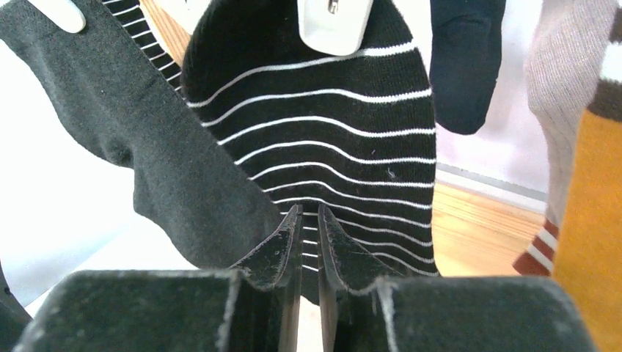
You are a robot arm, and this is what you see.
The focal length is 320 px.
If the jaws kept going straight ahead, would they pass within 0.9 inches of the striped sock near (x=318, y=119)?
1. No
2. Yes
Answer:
1
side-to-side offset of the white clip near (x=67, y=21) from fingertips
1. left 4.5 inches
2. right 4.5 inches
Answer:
1
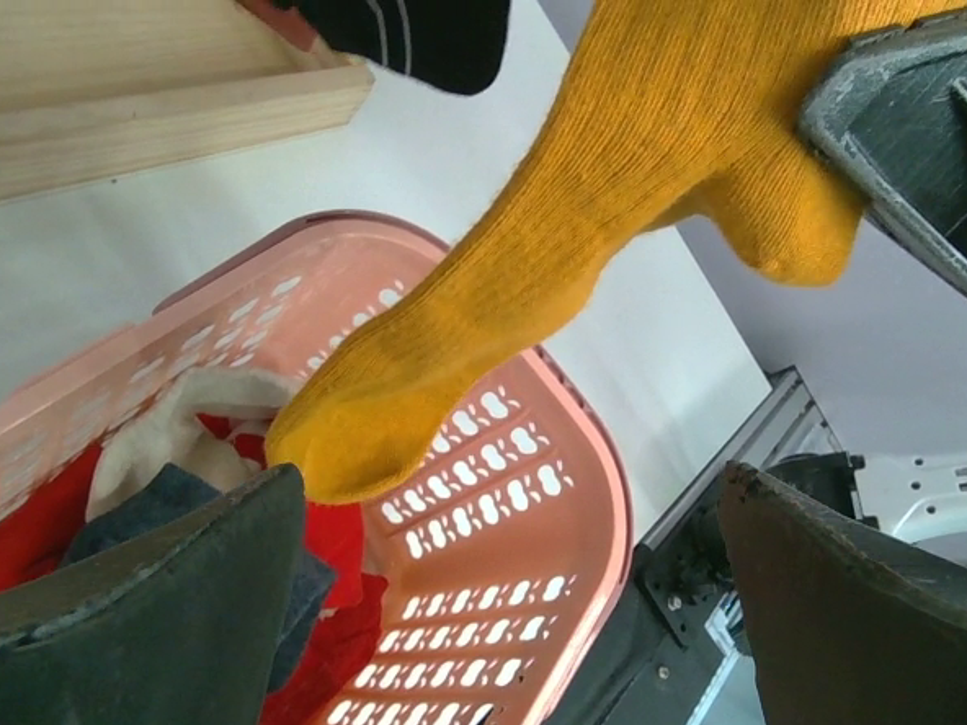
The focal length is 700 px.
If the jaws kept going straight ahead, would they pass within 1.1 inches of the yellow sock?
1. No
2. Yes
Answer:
1
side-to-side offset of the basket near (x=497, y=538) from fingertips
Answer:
left 0.3 inches
